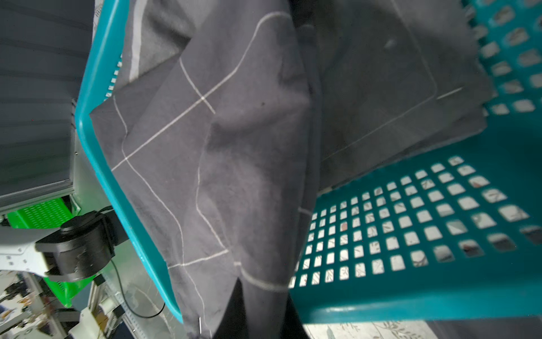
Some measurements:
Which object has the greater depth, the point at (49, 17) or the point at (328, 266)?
The point at (49, 17).
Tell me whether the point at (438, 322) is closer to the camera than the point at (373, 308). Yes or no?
No.
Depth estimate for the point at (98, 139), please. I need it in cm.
Approximately 15.9 cm.
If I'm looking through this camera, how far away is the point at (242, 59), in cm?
Approximately 7.8 cm.
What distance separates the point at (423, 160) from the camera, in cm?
Approximately 14.1 cm.
